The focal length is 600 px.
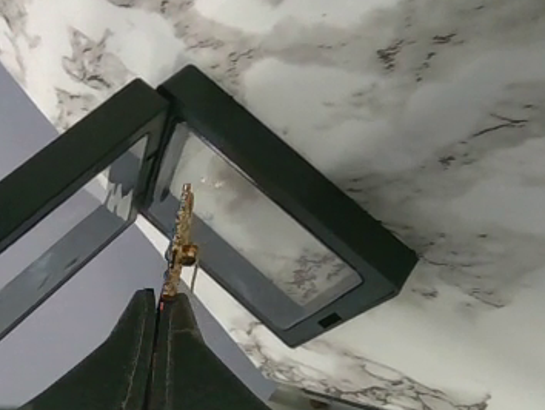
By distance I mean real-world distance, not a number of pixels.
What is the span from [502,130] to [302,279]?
0.081 meters

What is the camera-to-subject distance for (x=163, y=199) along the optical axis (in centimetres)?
18.7

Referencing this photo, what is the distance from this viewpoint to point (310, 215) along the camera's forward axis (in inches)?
5.21

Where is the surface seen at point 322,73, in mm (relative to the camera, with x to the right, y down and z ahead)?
(9, -25, 116)

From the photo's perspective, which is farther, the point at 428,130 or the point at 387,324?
the point at 387,324

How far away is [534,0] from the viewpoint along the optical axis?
84mm

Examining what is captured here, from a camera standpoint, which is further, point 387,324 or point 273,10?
point 387,324

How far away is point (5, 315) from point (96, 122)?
0.067 meters

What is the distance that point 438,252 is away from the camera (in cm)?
13.1

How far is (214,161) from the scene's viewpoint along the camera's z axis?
0.514ft

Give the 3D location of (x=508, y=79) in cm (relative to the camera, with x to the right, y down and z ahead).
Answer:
(3.4, -1.8, 9.4)

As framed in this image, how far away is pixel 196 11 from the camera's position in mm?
125

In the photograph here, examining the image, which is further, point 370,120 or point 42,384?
point 42,384

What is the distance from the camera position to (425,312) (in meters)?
0.150

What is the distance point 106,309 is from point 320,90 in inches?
6.69

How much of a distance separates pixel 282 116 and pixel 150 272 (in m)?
0.151

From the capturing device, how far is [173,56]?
0.462 ft
